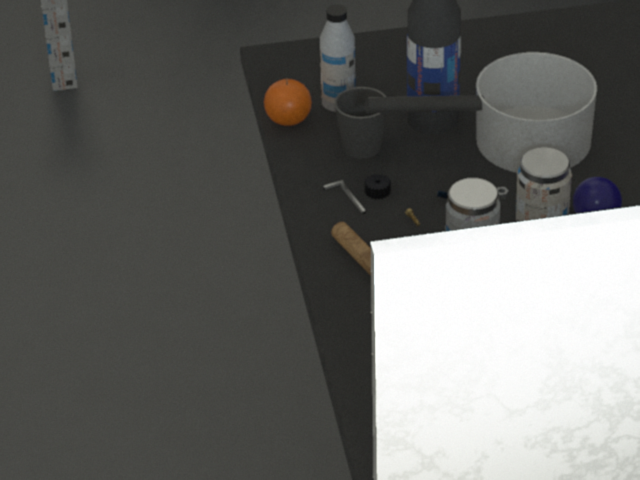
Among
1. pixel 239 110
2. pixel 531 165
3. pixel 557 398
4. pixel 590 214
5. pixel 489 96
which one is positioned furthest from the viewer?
pixel 239 110

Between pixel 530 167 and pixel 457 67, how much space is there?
0.829ft

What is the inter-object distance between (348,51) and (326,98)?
9.0 centimetres

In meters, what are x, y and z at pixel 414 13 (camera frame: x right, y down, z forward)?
(0.133, -0.318, 2.847)

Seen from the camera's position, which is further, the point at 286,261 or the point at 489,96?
the point at 286,261

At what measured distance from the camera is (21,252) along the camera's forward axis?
12.421ft

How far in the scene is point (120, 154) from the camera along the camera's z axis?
4.01 meters

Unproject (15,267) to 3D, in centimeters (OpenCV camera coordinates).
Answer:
(-56.4, 5.1, 375.2)

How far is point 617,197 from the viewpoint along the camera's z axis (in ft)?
9.01

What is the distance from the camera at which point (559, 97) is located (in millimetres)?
2973

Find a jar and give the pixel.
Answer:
(543,185)

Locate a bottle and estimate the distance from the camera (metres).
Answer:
(336, 56), 2.942 metres

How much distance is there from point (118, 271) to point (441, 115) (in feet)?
3.28

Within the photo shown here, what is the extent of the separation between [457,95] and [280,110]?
25.7 centimetres

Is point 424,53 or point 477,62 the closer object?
point 424,53

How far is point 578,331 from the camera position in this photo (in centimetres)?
207.3

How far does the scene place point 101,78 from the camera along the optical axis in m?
4.22

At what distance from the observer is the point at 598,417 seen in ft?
7.08

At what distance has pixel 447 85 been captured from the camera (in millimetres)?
2906
